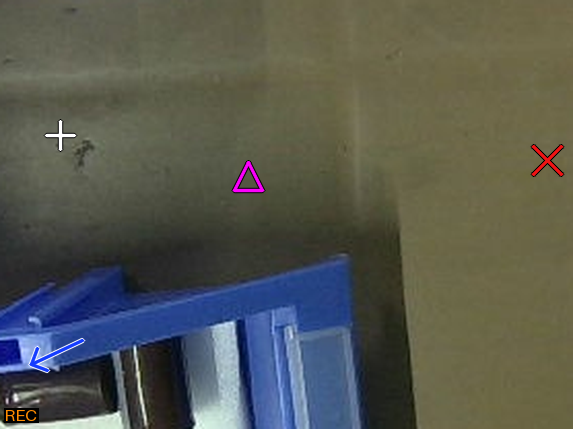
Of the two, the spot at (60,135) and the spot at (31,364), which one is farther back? the spot at (60,135)
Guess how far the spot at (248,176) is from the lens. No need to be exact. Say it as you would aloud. four hundred thirty-six millimetres
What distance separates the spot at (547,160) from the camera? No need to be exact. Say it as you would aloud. four hundred twenty-six millimetres
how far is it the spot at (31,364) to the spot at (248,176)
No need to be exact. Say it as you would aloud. one hundred fifty-seven millimetres
